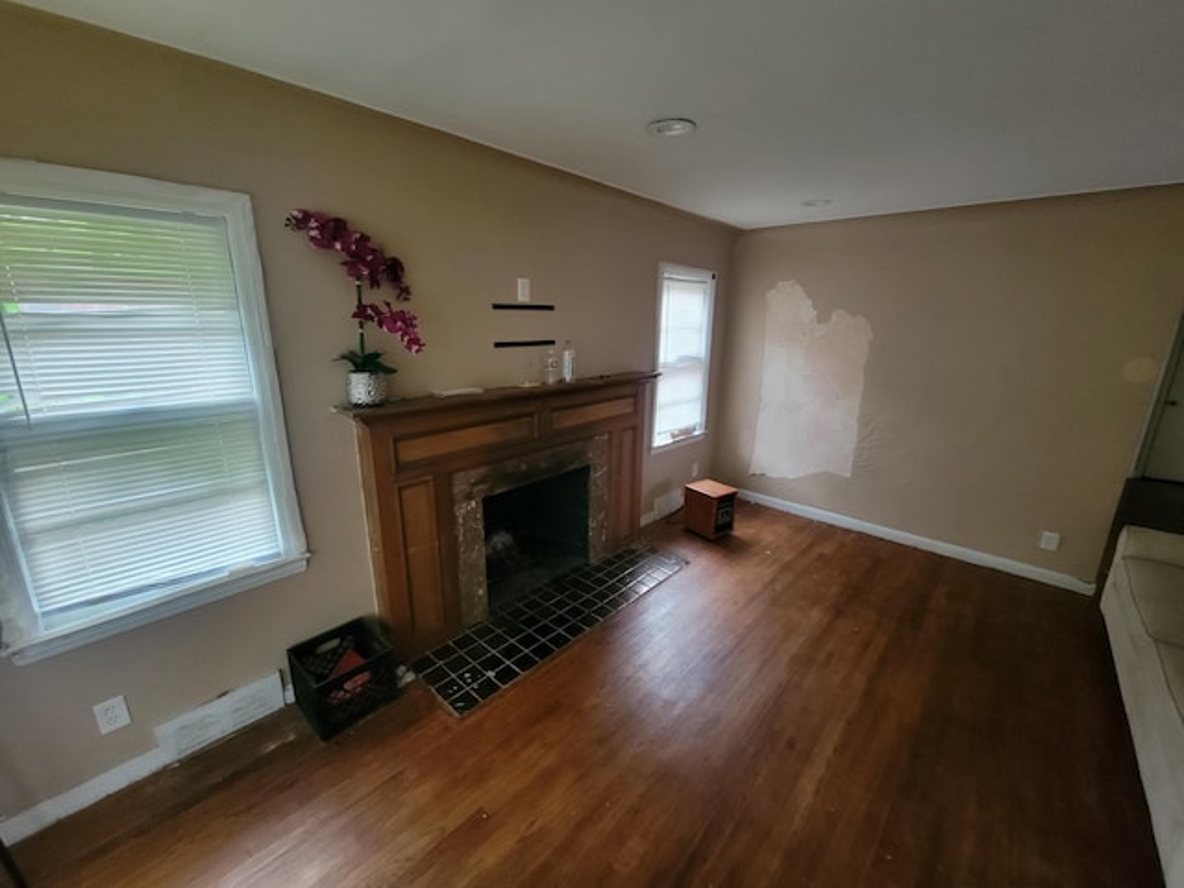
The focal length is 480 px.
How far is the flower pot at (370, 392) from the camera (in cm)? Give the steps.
Endpoints: (347, 389), (388, 389)
Actual span ≈ 15.8 cm
Span in pixels = 388 - 347 = 41 px
Depth = focal length · actual span / span in pixels = 480 · 15.8 / 41 = 185.0 cm
